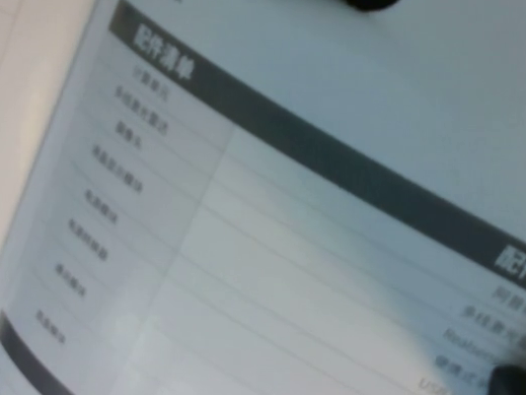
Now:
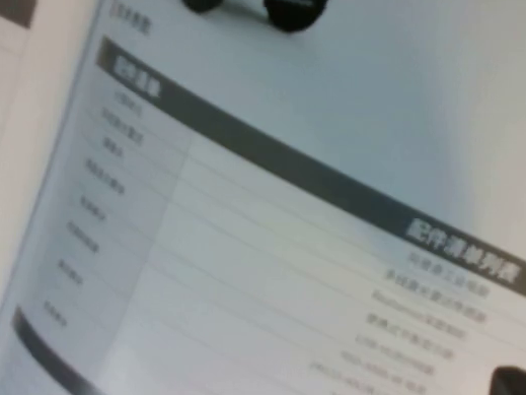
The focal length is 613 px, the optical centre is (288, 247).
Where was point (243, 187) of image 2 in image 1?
[292, 193]
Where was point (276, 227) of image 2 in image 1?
[329, 246]
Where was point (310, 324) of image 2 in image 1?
[363, 364]
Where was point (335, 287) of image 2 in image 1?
[399, 323]
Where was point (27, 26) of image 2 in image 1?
out of view
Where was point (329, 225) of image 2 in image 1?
[398, 247]
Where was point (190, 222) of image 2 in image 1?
[222, 232]
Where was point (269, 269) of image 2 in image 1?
[316, 295]
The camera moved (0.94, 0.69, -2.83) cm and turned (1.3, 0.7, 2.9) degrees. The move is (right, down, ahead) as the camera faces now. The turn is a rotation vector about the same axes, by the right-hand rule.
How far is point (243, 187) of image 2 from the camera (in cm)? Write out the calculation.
Match in image 1: (292, 193)
Lens distortion: small
Corrected for the turn = (292, 193) rotated by (-1.3, -0.7, -2.9) degrees = (282, 207)
Shift in x = 282 - 243 = 39 px
Pixels from centre = 282 - 288 = -6 px
Depth = (focal length × move right - pixels from centre × move ahead) / shift = (613 × 0.94 - (-6) × (-2.83)) / 39 = (576.22 - 16.98) / 39 = 559.24 / 39 = 14.3 cm
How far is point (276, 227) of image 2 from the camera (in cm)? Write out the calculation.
Match in image 1: (329, 246)
Lens distortion: small
Corrected for the turn = (329, 246) rotated by (-1.3, -0.7, -2.9) degrees = (322, 258)
Shift in x = 322 - 276 = 46 px
Pixels from centre = 322 - 288 = 34 px
Depth = (focal length × move right - pixels from centre × move ahead) / shift = (613 × 0.94 - 34 × (-2.83)) / 46 = (576.22 - (-96.22)) / 46 = 672.44 / 46 = 14.6 cm
